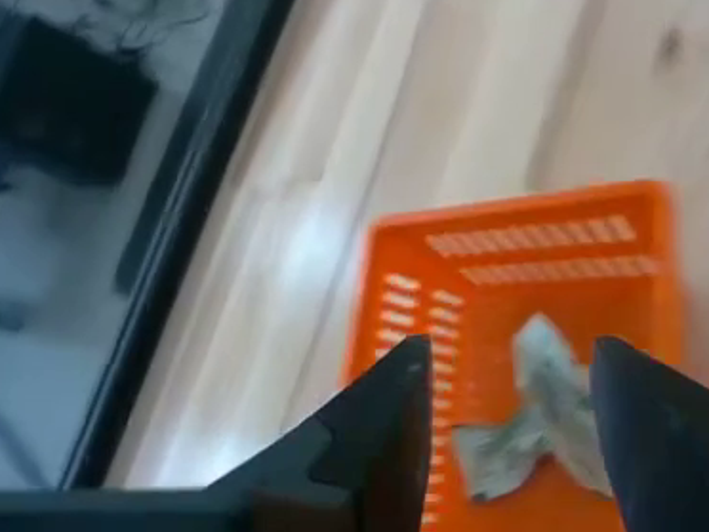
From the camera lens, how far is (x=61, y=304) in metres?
2.481

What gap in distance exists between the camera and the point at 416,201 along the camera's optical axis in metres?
0.297

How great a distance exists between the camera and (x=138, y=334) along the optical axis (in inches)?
16.06

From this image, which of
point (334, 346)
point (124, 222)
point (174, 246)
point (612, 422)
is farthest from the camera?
point (124, 222)

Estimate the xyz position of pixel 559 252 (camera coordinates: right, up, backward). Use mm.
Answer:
(70, 5, -203)

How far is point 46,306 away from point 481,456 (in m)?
2.646

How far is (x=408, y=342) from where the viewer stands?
0.104 m

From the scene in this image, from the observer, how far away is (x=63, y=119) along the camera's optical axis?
2.336 meters

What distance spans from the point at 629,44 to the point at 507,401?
15.4 centimetres

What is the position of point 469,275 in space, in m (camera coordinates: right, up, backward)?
(0.046, -0.004, -0.239)

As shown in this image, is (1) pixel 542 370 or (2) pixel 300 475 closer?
(2) pixel 300 475

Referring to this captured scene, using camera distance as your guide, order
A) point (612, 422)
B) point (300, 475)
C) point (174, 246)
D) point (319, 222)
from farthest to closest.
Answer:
point (174, 246)
point (319, 222)
point (612, 422)
point (300, 475)

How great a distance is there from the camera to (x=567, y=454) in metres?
0.193

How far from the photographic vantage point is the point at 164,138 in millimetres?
2350

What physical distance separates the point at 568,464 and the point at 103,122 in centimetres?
249.8

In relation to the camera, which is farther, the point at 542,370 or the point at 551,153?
the point at 551,153

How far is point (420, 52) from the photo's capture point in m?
0.326

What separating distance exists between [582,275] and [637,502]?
14.2 centimetres

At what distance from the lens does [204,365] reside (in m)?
0.373

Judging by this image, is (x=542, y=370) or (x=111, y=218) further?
(x=111, y=218)

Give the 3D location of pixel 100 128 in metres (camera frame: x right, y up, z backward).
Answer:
(-0.910, 0.501, -2.411)

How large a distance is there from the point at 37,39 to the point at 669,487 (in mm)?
2582
